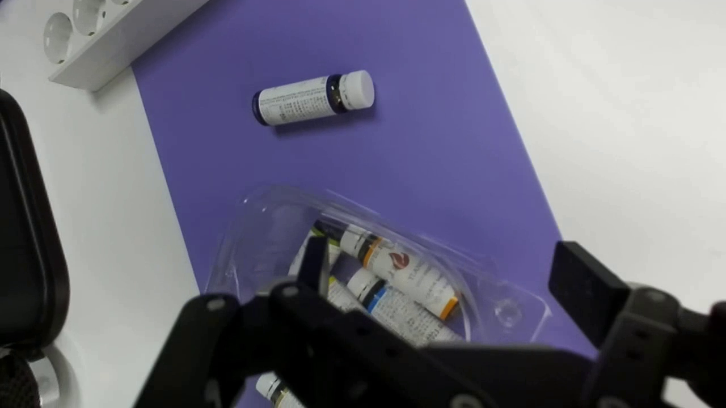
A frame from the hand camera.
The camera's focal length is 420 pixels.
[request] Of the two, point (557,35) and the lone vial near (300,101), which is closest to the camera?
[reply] Point (557,35)
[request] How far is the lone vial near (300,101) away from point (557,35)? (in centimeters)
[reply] 14.7cm
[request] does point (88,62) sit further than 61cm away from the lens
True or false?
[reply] False
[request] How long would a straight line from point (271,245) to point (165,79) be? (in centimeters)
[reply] 16.4cm
